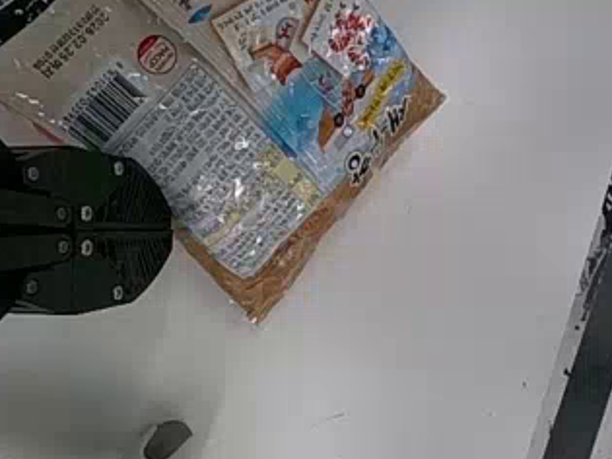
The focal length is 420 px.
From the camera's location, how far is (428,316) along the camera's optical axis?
1.019ft

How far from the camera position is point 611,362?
180.4cm

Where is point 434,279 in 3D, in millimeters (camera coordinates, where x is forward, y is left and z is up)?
(310, -94, -36)

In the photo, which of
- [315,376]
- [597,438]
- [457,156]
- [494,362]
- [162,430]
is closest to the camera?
[162,430]

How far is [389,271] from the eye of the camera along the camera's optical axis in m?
0.291

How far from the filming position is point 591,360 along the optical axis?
1.740m

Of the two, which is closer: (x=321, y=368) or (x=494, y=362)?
(x=321, y=368)

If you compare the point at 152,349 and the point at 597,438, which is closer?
the point at 152,349

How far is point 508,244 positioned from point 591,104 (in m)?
0.155

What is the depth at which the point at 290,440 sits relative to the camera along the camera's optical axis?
0.269 meters

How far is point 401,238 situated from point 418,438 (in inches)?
6.10

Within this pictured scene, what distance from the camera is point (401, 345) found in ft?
0.990

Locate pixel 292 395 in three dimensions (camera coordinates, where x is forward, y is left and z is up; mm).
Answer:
(266, 9, -105)

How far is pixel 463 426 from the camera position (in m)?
0.339

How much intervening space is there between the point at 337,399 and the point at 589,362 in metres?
1.902

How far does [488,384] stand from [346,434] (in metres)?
0.136

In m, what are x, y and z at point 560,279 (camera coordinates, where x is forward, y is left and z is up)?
(0.377, -0.227, -0.044)

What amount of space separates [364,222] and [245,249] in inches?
3.59

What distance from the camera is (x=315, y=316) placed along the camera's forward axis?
0.268 meters

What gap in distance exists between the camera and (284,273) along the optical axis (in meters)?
0.238

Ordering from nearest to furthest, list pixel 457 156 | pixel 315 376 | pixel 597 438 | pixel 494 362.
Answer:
pixel 315 376
pixel 457 156
pixel 494 362
pixel 597 438

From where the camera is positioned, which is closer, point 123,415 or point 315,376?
point 123,415

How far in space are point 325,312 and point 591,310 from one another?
6.085 feet
